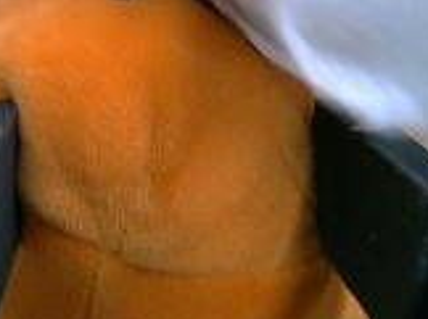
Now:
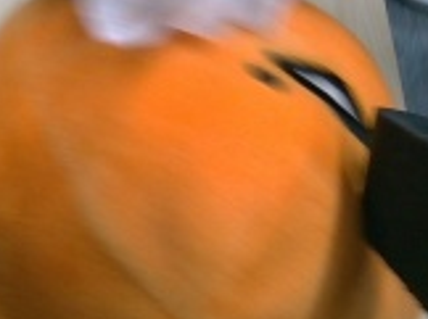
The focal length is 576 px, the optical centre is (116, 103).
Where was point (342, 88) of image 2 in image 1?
moved
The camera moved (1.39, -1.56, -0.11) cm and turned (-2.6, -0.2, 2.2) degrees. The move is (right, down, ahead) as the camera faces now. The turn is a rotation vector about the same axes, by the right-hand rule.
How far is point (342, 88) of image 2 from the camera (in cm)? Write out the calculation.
Match in image 1: it moved, so can't triangulate
Estimated depth ≈ 12.0 cm
